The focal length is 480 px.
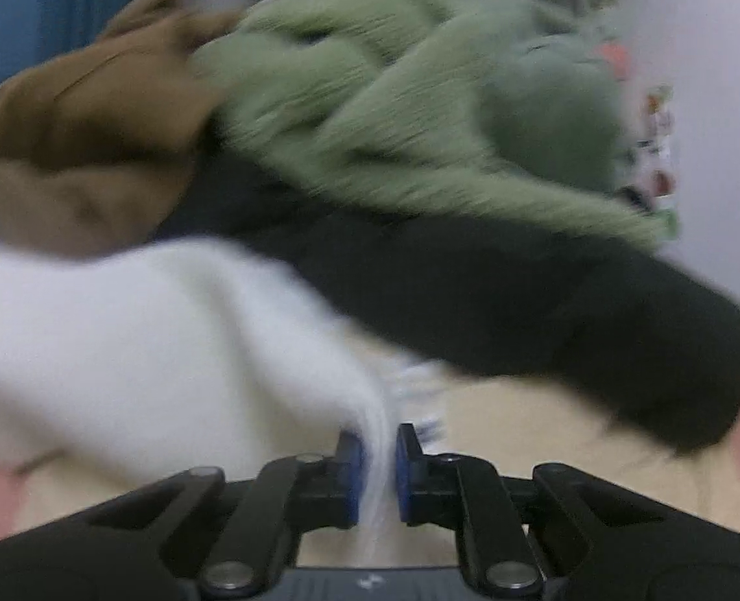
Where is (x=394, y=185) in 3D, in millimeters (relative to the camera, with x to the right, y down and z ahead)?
(19, -90, 368)

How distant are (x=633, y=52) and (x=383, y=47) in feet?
5.904

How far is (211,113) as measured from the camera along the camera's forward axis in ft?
1.187

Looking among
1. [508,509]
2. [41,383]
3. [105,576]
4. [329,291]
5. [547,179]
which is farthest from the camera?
[547,179]

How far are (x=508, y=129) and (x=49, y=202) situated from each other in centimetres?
39.7

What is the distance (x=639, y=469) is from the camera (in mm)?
246

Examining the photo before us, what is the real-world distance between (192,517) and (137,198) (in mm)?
335

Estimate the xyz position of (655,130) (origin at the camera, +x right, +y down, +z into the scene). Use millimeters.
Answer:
(1093, -666, 1536)

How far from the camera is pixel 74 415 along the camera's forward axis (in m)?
0.156

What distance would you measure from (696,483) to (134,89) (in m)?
0.499

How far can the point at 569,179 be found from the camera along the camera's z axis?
0.448m

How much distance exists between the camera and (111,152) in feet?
1.143

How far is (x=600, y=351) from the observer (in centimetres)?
26.4

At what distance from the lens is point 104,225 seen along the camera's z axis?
0.302 m

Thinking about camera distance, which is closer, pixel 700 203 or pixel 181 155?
pixel 181 155

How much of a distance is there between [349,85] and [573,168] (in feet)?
0.772

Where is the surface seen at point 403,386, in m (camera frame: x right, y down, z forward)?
(0.020, 0.053, 0.292)

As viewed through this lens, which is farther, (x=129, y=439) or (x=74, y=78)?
(x=74, y=78)

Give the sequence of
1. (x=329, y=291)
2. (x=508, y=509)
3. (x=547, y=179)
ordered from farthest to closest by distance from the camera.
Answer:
(x=547, y=179), (x=329, y=291), (x=508, y=509)

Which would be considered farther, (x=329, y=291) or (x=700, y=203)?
(x=700, y=203)

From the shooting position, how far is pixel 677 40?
54.92 inches

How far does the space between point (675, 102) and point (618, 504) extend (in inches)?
77.38

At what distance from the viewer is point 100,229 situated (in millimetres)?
295
